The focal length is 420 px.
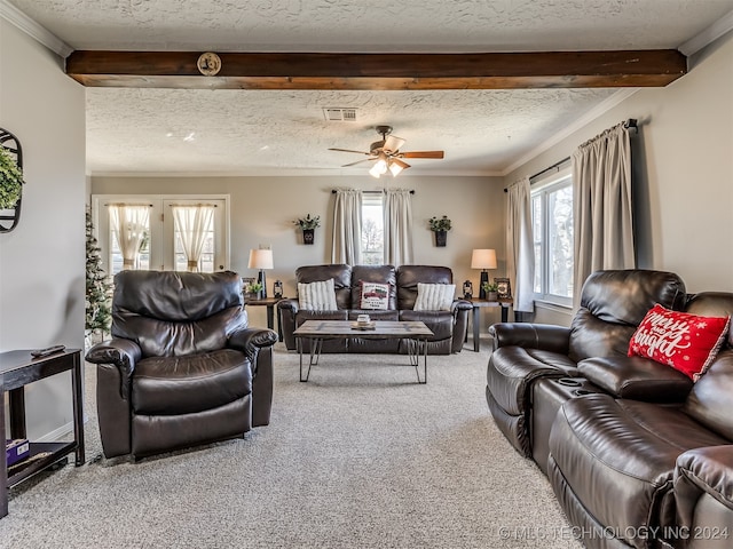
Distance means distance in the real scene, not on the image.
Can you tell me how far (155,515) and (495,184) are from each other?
5.87 m

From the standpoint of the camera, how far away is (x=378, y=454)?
2424mm

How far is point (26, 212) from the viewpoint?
2453mm

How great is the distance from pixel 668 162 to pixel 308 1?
2630 millimetres

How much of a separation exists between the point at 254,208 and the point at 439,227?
9.13 feet

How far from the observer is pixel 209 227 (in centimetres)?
634

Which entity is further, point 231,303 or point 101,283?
point 101,283

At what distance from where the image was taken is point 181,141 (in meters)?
4.75

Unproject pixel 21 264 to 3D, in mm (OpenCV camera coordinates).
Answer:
(-1977, -56, 2412)

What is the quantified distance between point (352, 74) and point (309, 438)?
2380 mm

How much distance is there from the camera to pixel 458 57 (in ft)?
9.22

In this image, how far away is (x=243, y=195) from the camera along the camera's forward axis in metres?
6.36

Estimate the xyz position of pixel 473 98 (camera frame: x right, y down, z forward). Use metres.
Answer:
(0.91, -1.49, 3.58)

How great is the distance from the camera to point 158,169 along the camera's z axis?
614cm

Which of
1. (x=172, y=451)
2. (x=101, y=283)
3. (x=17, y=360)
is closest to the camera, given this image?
(x=17, y=360)

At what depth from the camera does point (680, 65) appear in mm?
2760

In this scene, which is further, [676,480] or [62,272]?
[62,272]

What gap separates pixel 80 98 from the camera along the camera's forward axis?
294 centimetres

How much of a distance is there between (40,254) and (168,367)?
3.49 ft

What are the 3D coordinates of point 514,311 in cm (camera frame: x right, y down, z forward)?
(194, 49, 551)

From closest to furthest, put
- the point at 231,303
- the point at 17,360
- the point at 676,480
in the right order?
the point at 676,480 < the point at 17,360 < the point at 231,303

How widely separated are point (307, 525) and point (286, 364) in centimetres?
291
